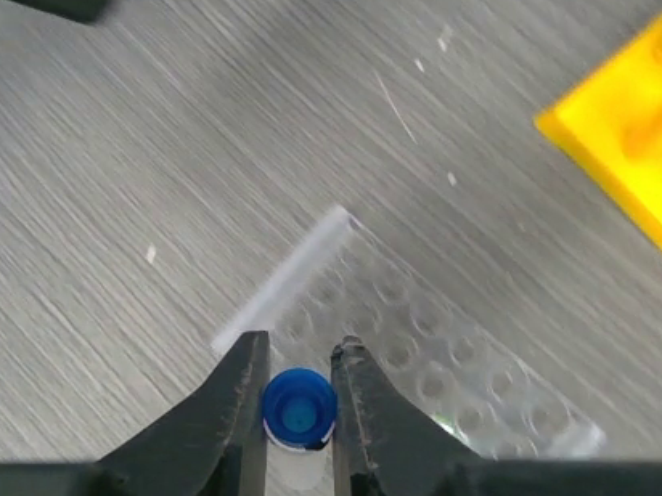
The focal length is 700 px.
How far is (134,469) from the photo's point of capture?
76mm

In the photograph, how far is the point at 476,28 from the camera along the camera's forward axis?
32.2 cm

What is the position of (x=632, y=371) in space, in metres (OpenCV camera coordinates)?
(0.123, 0.051, 0.286)

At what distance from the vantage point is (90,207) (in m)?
0.319

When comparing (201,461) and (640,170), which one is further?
(640,170)

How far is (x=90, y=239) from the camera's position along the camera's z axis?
31.6cm

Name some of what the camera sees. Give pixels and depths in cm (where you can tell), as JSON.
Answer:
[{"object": "table", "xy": [8, 195], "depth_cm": 32.4}, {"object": "blue-capped vial", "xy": [294, 405], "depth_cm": 11.8}, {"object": "clear tray", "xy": [450, 357]}]

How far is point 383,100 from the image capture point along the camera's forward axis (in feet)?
1.046

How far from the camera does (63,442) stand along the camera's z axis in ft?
0.978

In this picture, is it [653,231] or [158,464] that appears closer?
[158,464]

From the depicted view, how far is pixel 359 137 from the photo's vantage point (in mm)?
316

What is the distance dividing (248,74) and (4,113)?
0.121m

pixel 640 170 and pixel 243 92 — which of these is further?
pixel 243 92

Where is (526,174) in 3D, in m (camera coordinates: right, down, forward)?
(0.085, -0.032, 0.307)

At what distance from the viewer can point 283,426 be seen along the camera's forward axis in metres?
0.117

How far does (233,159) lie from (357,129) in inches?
2.28

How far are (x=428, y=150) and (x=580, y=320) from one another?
3.86 inches

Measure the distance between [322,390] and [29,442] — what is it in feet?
0.758
